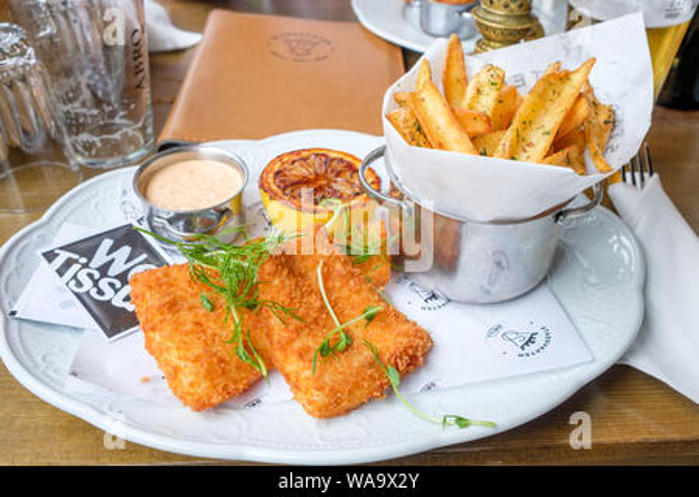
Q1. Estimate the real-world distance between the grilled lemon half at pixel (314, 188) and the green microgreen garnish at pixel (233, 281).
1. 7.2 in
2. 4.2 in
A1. 2. 4.2 in

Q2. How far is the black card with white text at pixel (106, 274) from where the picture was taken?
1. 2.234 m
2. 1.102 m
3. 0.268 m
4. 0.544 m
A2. 4. 0.544 m

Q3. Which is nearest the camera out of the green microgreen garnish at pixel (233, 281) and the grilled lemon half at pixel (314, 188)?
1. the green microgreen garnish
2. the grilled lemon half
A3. 1. the green microgreen garnish

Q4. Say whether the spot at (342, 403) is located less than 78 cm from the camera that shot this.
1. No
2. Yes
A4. 2. Yes

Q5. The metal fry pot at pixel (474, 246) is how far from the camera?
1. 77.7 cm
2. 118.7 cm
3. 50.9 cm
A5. 3. 50.9 cm

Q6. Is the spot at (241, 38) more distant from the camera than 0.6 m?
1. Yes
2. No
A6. 1. Yes

